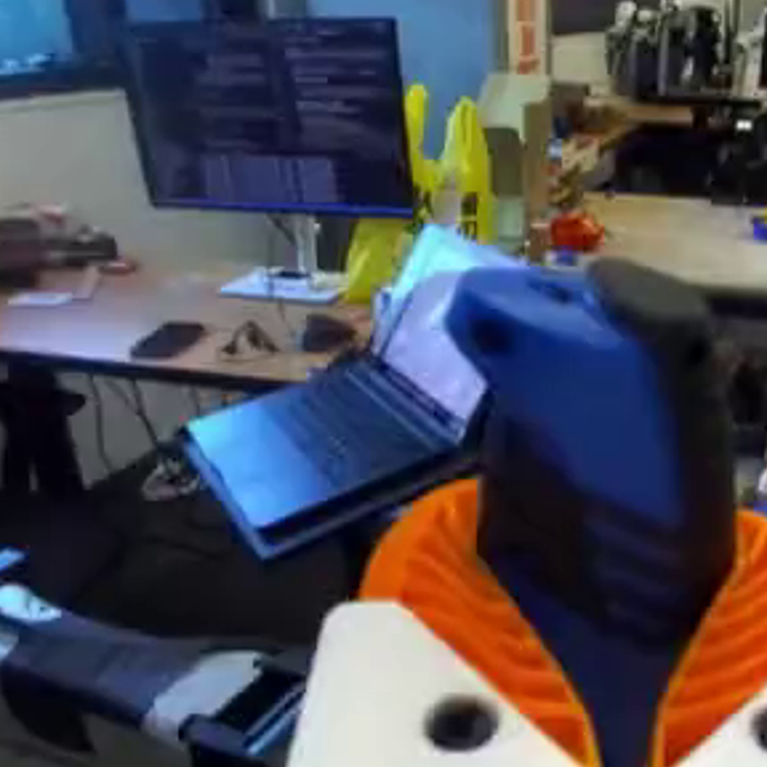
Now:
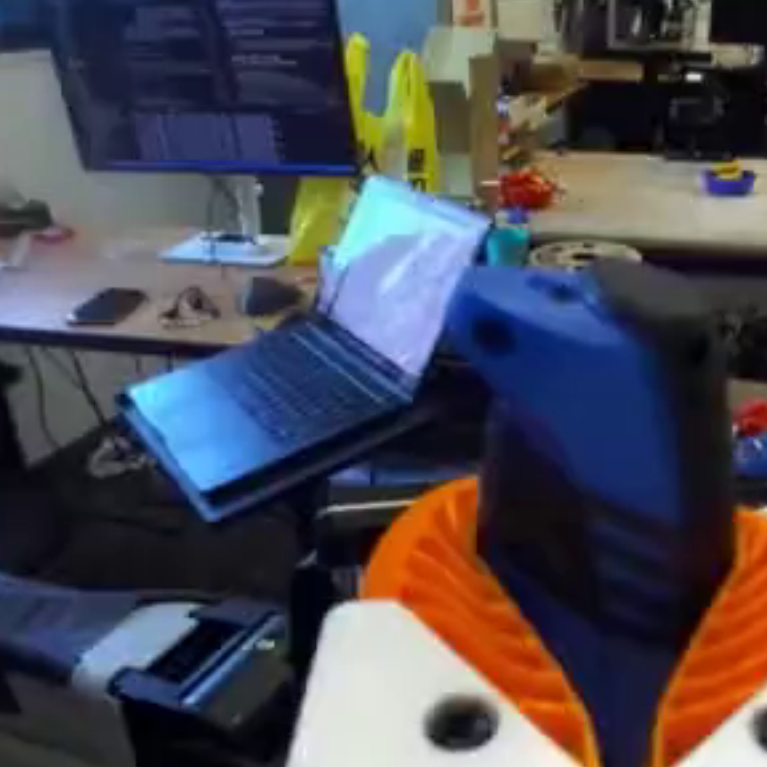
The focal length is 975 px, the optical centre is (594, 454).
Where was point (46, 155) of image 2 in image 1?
[116, 191]
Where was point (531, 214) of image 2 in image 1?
[578, 256]
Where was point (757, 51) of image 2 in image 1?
out of view
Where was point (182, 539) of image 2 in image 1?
[227, 563]
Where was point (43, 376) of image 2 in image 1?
[103, 401]
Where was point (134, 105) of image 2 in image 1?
[202, 146]
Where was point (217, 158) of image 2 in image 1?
[278, 198]
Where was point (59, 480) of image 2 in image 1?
[114, 503]
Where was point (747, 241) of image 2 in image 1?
out of view
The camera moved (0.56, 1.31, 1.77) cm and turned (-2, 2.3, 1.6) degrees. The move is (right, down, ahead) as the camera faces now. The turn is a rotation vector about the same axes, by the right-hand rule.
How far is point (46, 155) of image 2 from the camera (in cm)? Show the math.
Match in image 1: (116, 191)
Lens distortion: small
Without the rotation = (116, 191) rotated by (2, -2.3, -1.6) degrees = (53, 163)
Disparity in y = 163 - 155 = 8 px, too small to triangulate
Estimated depth ~ 253.4 cm
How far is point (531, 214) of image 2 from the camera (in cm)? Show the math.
Match in image 1: (578, 256)
Lens distortion: small
Without the rotation = (578, 256) rotated by (2, -2.3, -1.6) degrees = (532, 221)
Disparity in y = 221 - 214 = 7 px, too small to triangulate
Estimated depth ~ 231.0 cm
